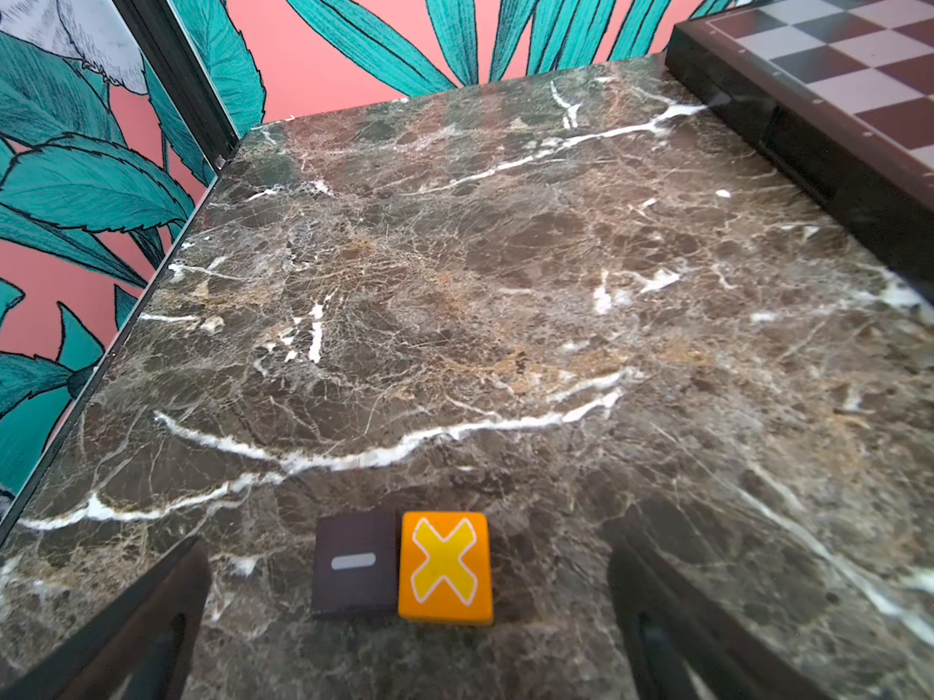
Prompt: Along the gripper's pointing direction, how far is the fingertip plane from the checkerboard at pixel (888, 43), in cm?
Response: 19.6 centimeters forward.

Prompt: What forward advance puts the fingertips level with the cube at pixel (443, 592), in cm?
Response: 1.5 centimeters forward.

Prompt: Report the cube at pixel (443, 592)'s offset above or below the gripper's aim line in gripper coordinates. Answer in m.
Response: The up/down move of the end effector in its own frame that lines it up with the cube at pixel (443, 592) is 0.037 meters down.

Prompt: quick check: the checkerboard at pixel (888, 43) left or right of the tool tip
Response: Right for the checkerboard at pixel (888, 43).

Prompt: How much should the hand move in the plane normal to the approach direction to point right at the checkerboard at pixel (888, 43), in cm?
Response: Go 25.8 centimeters to the right and 11.5 centimeters up.

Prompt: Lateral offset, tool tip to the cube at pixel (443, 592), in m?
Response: Around 0.011 meters to the right.

